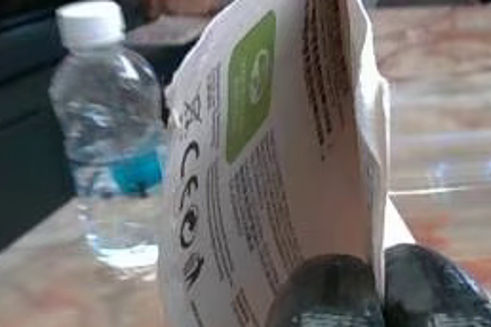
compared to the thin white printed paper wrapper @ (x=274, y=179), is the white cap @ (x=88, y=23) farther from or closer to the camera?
Farther.

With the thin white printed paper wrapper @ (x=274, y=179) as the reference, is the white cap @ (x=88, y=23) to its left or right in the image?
Left.

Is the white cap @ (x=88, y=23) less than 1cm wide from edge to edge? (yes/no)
No.

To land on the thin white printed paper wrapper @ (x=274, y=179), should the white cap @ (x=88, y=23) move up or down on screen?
Down.

